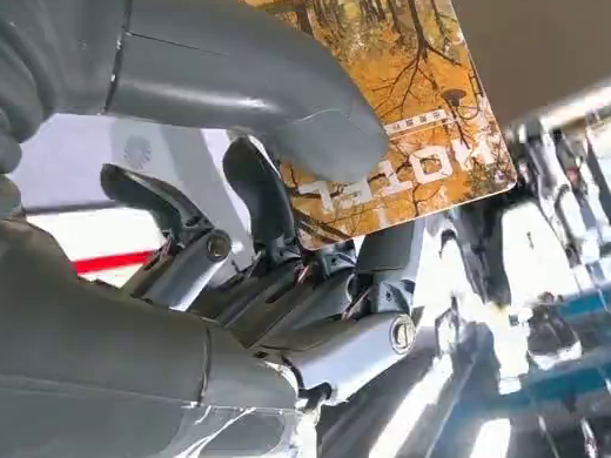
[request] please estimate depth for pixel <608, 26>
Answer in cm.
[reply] 19.5 cm
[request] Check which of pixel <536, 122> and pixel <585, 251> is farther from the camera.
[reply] pixel <585, 251>
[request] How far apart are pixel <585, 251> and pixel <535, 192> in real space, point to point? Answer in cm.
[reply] 32.8 cm
